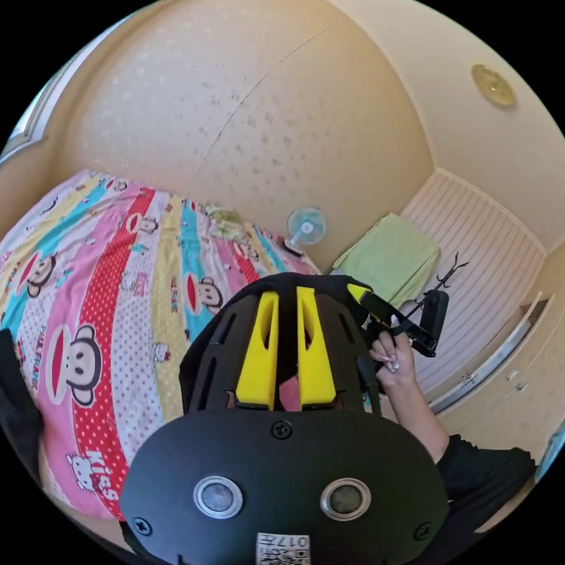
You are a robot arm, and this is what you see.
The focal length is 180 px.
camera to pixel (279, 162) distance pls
About 128 cm.
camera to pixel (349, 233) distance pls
About 212 cm.
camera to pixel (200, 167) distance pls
About 108 cm.
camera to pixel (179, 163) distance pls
About 99 cm.
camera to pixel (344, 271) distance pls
About 226 cm.
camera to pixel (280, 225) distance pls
About 170 cm.
